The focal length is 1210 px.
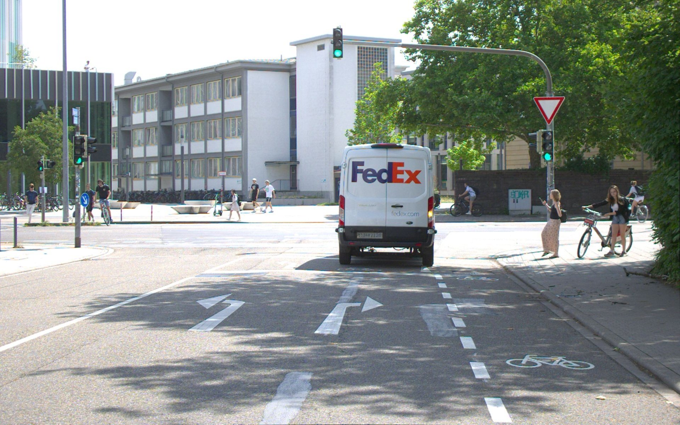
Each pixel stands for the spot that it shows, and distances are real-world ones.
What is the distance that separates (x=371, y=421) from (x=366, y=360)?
290 centimetres

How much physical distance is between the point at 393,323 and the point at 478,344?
2098 mm

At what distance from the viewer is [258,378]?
10.0 m

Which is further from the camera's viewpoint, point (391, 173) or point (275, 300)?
point (391, 173)

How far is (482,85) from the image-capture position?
60317mm

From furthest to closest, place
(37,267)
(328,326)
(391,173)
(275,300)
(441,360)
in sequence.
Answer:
(37,267) → (391,173) → (275,300) → (328,326) → (441,360)

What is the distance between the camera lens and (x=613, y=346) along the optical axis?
12693 mm

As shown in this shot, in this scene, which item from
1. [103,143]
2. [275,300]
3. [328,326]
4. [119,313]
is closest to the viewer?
[328,326]

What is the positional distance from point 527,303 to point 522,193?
152ft

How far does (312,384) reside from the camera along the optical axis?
32.1 feet

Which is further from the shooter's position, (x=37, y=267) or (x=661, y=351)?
(x=37, y=267)

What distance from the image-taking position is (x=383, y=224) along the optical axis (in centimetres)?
2459

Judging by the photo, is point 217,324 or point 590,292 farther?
point 590,292

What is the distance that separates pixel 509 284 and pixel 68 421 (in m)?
14.0

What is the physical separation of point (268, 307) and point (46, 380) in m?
6.50

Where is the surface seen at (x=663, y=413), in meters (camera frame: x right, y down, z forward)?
(2.35, 1.47, 8.74)

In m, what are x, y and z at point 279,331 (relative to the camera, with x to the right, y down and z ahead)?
(-0.64, 1.35, 13.37)

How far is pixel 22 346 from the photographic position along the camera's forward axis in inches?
475

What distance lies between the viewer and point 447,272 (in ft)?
78.1

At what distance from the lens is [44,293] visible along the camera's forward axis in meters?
19.1

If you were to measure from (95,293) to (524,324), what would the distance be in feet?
23.4

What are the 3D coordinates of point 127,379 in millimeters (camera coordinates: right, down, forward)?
(-1731, 1402, 9978)

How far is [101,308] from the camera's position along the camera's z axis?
52.8 feet
